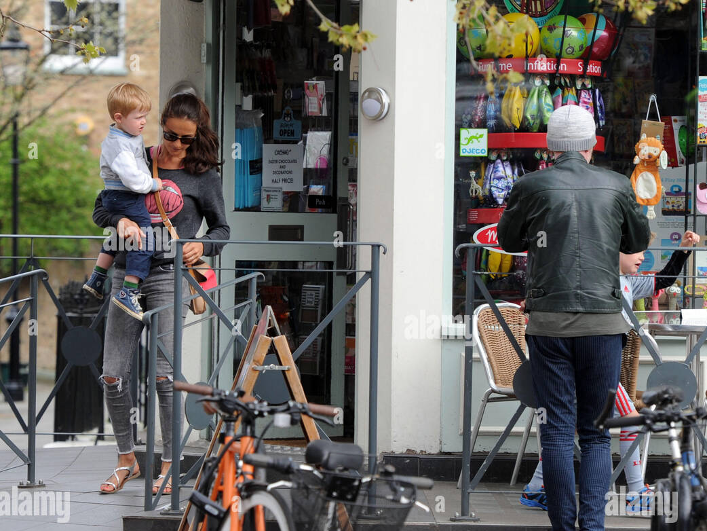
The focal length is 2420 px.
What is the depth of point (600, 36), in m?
15.414
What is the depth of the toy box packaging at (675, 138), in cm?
1575.0
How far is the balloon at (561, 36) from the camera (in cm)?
1528.1
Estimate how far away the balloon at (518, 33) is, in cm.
1508.6
